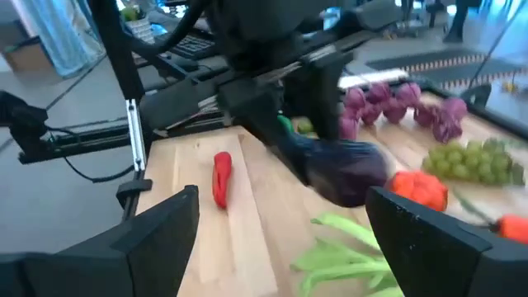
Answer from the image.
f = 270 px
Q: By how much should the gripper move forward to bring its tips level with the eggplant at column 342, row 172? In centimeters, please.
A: 4 centimeters
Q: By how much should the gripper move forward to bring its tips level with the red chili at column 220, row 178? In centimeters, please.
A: 31 centimeters
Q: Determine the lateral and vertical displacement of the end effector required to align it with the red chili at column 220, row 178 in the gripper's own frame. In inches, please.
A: 3 inches to the left and 6 inches down
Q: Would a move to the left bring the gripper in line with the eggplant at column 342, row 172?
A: No
